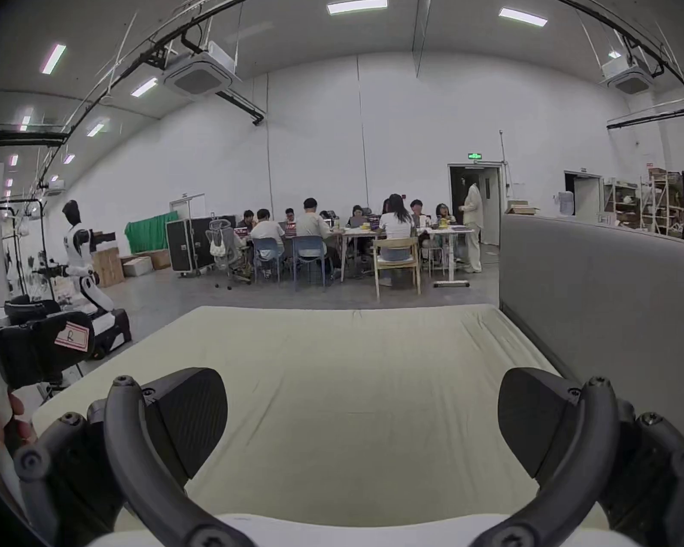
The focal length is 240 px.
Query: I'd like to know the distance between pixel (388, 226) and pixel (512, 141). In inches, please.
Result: Taking depth into account, pixel (388, 226) and pixel (512, 141) are 205.1in apart.
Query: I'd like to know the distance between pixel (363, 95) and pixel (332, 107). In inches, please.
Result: Taking depth into account, pixel (363, 95) and pixel (332, 107) are 34.5in apart.
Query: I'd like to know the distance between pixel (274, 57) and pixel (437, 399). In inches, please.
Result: Taking depth into account, pixel (274, 57) and pixel (437, 399) are 298.0in apart.
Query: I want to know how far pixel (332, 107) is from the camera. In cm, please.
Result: The camera is separated from pixel (332, 107) by 539.8cm.
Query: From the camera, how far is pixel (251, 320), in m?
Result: The depth of pixel (251, 320) is 1.372m.
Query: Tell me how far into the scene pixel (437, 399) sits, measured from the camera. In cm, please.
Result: Pixel (437, 399) sits 64.3cm from the camera.
